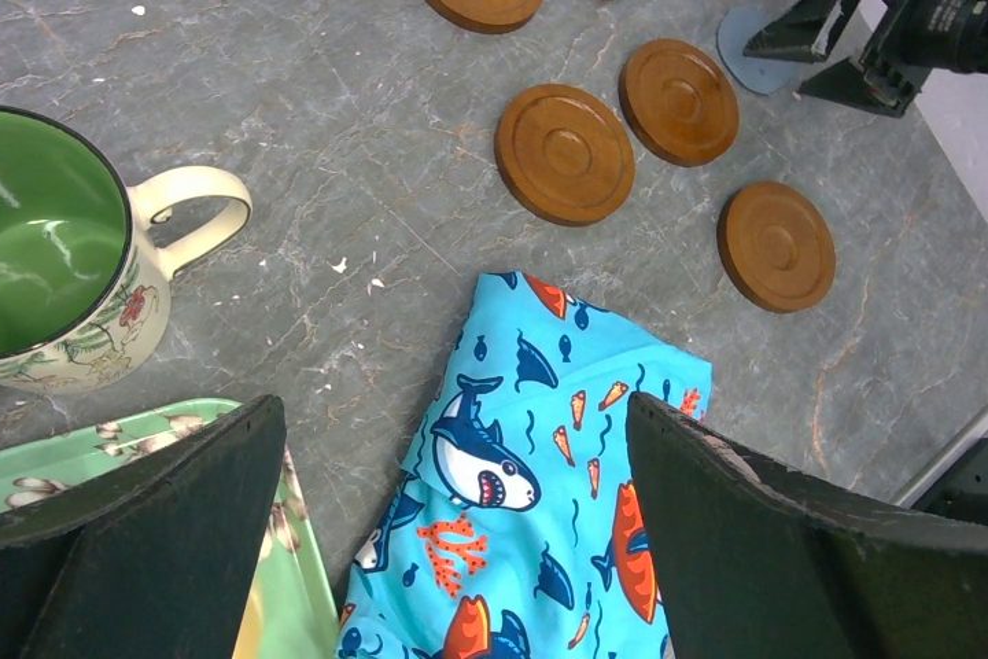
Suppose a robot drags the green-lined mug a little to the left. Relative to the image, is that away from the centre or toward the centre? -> away from the centre
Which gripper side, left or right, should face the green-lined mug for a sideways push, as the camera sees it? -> left
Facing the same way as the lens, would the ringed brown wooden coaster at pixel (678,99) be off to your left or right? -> right
